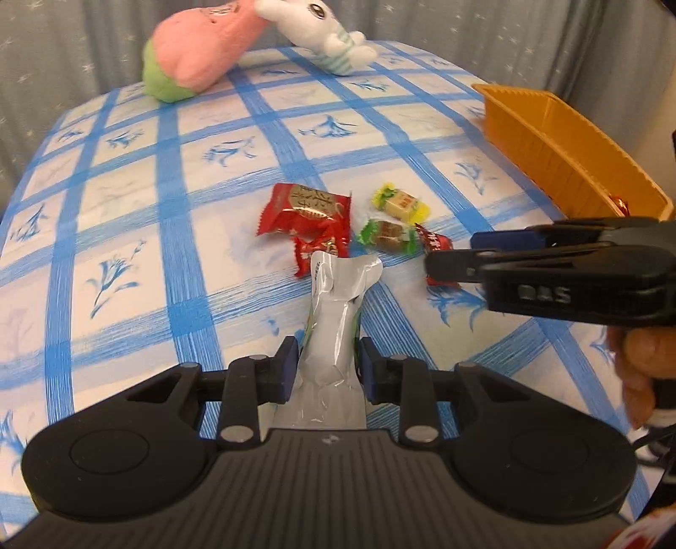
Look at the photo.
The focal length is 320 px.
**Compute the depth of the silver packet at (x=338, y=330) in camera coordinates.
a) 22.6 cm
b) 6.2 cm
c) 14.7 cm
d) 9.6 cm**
c) 14.7 cm

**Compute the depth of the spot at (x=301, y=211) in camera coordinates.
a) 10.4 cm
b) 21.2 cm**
b) 21.2 cm

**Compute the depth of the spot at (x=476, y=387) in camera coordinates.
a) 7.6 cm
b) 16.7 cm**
a) 7.6 cm

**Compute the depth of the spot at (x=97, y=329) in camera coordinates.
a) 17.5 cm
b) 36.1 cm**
a) 17.5 cm

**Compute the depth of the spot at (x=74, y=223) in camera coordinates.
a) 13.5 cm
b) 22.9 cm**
b) 22.9 cm

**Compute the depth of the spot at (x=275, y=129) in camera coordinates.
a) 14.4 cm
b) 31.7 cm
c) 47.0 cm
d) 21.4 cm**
b) 31.7 cm

